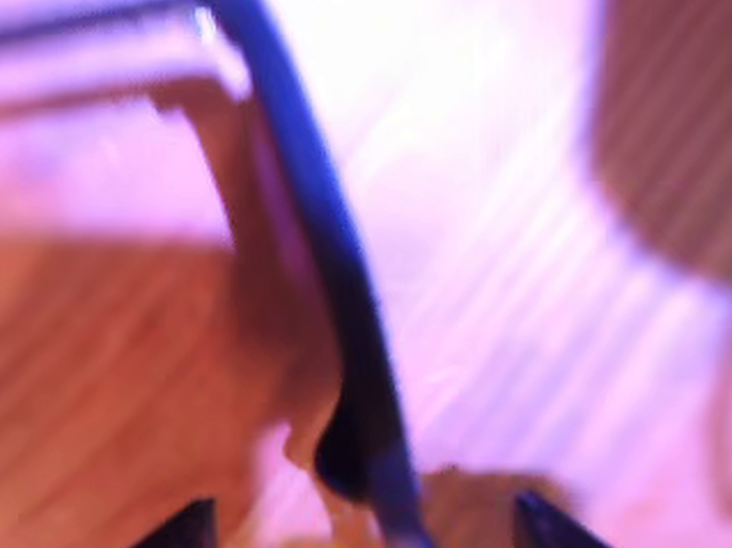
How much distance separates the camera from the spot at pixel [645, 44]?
About 6.0 in.
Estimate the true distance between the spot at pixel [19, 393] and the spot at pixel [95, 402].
About 0.4 in.
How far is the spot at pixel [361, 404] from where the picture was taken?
About 6.0 in.
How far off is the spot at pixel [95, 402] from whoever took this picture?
About 5.8 in.
